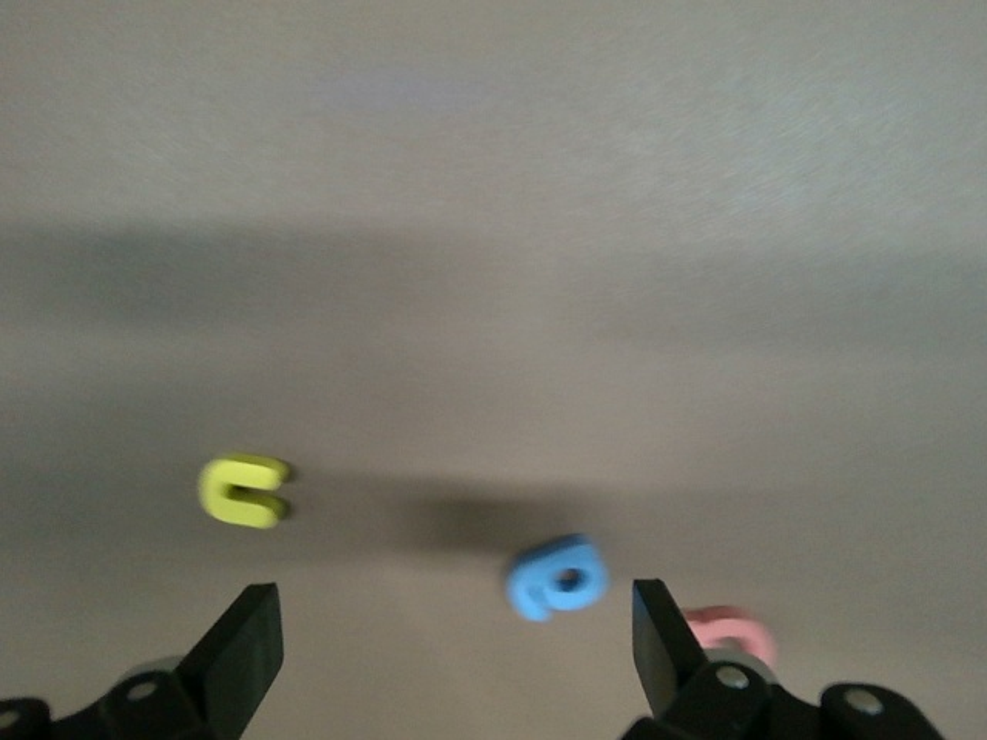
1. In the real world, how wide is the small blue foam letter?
Around 24 millimetres, I'd say.
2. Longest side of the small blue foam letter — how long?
About 35 millimetres, I think.
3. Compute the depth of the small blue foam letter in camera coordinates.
About 215 millimetres from the camera.
